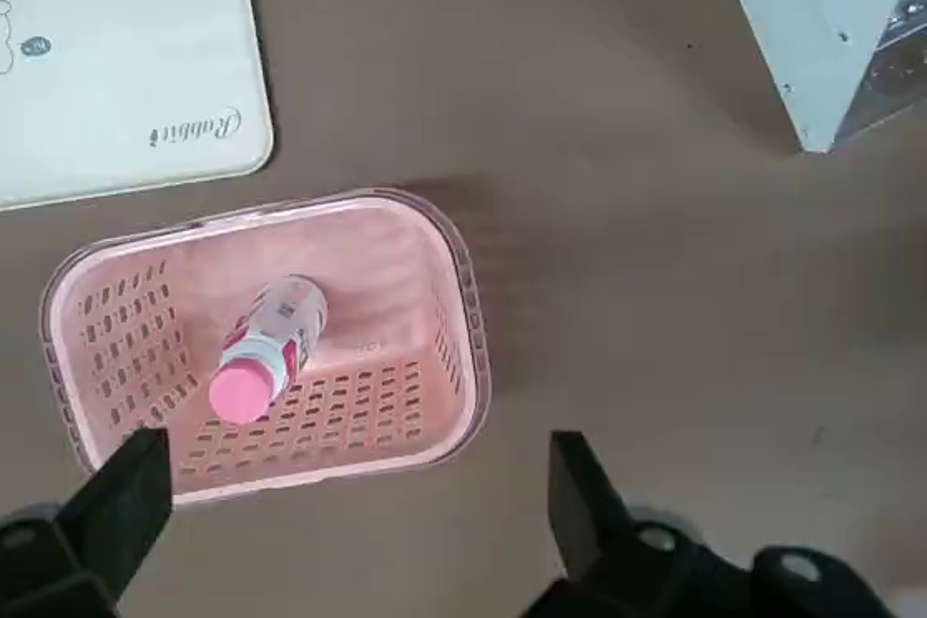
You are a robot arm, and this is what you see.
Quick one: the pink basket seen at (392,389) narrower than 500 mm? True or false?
True
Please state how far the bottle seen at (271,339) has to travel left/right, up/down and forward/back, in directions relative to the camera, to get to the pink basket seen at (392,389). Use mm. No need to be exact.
right 84, down 60, forward 103
